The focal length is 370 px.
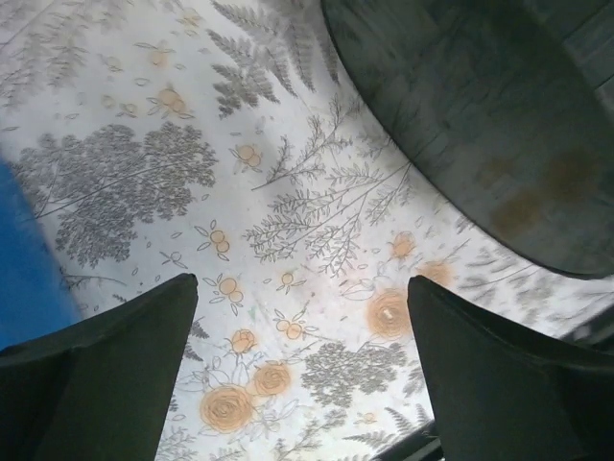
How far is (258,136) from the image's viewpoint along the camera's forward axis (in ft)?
0.83

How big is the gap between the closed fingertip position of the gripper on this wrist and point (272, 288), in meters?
0.13

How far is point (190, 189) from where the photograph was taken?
0.830 feet

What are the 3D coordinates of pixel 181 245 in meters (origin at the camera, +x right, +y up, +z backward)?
(-0.088, -0.007, -0.259)

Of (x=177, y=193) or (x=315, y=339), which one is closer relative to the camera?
(x=177, y=193)

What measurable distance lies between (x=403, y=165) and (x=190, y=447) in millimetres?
270

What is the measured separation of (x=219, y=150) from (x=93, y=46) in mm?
97

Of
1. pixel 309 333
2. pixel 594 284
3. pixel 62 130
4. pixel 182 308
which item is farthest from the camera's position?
pixel 594 284

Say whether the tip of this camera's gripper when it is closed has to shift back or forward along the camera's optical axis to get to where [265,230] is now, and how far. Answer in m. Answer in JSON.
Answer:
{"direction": "forward", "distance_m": 0.117}

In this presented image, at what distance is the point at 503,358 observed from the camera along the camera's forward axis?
0.08 meters

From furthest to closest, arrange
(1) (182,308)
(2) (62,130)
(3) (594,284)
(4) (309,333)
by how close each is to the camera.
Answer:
(3) (594,284) > (4) (309,333) > (2) (62,130) > (1) (182,308)

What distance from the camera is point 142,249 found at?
255 millimetres

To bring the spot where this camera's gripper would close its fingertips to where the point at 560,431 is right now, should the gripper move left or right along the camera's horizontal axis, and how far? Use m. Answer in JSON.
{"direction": "right", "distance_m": 0.046}

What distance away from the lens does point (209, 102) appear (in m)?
0.24

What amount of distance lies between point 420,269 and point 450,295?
177 millimetres

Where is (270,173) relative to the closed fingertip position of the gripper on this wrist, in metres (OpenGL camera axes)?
(-0.023, 0.062, -0.110)

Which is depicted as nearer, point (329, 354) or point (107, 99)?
point (107, 99)

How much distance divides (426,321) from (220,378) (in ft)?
0.67

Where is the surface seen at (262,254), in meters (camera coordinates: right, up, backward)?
(-0.034, -0.014, -0.269)

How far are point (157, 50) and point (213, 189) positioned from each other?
93 millimetres

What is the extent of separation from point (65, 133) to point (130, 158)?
0.135 ft

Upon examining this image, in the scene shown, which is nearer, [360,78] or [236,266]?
[360,78]

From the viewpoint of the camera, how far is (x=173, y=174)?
0.818 ft

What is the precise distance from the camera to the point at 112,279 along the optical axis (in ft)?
0.84

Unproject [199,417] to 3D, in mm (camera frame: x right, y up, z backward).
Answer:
(-85, -139, -284)

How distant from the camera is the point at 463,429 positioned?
0.314 feet

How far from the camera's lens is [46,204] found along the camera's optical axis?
0.24 m
